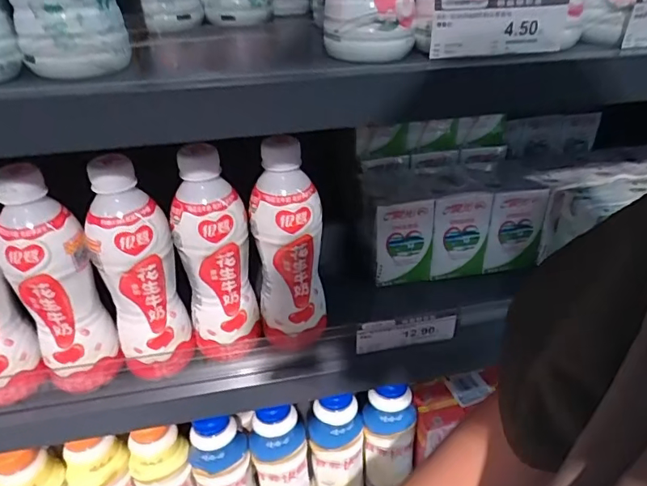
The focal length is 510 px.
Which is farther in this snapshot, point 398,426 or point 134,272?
point 398,426

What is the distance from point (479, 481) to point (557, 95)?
1.008 feet

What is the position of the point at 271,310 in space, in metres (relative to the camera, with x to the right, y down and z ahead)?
(-0.049, 0.064, 0.488)

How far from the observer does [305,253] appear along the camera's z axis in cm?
45.2

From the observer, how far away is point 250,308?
483 millimetres

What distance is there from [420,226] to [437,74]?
230 mm

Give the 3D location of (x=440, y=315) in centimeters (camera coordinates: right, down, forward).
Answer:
(11.4, 7.1, 49.4)

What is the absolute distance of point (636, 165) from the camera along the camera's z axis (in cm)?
59.8

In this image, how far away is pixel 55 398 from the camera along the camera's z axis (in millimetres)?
468

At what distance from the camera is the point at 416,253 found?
1.876 feet

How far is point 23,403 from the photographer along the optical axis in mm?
464

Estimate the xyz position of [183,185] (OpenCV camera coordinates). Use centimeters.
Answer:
(-11.4, -4.6, 41.9)

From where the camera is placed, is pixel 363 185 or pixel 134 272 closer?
pixel 134 272

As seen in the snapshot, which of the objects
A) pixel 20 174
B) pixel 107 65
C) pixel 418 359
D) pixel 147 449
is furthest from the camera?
pixel 147 449

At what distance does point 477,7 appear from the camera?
0.344 m

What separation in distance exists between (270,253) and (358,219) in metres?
0.220

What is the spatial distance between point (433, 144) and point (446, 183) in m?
0.080

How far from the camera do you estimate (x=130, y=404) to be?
1.583ft

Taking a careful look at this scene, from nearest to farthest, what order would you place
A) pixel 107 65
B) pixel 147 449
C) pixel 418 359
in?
pixel 107 65
pixel 418 359
pixel 147 449

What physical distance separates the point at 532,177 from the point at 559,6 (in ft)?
0.836

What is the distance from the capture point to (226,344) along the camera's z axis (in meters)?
0.480

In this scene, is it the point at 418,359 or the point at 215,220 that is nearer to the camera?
the point at 215,220

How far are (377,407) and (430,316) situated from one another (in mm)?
167
